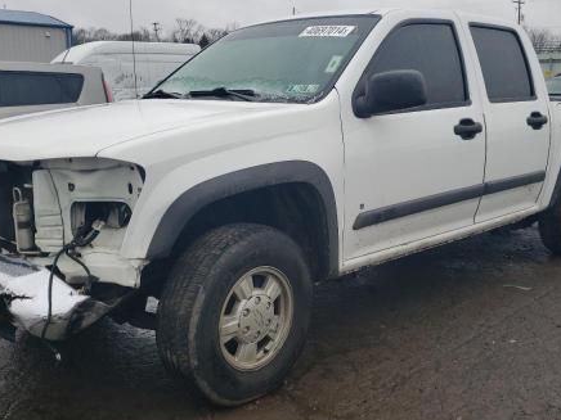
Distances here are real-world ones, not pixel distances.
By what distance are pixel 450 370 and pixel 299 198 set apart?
122 cm

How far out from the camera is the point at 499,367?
3650 mm

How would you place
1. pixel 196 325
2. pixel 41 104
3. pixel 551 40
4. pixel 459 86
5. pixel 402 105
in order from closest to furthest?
pixel 196 325
pixel 402 105
pixel 459 86
pixel 41 104
pixel 551 40

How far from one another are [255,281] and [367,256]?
0.78 meters

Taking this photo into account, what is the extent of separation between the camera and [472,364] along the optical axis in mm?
3708

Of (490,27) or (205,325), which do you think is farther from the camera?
(490,27)

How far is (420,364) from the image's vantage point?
372 cm

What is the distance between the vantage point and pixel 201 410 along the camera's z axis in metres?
3.21

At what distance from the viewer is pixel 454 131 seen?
411 cm

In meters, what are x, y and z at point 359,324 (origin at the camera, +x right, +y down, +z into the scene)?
(0.50, 0.72, 4.36)

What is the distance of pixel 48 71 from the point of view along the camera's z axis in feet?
28.5

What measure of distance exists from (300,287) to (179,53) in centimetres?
1321

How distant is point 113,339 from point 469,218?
2.37 metres

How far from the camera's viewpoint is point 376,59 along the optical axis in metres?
3.81

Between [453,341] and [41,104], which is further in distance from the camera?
[41,104]

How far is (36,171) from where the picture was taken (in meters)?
2.97

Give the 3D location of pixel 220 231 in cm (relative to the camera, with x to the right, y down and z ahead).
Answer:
(-27, 10, 312)

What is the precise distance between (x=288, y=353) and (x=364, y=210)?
0.85 metres

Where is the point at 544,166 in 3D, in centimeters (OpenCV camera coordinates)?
(196, -32, 508)

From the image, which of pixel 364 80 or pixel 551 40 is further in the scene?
pixel 551 40

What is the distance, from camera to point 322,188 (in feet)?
11.1

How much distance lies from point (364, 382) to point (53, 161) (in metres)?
1.84

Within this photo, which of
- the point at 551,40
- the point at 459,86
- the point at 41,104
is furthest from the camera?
the point at 551,40
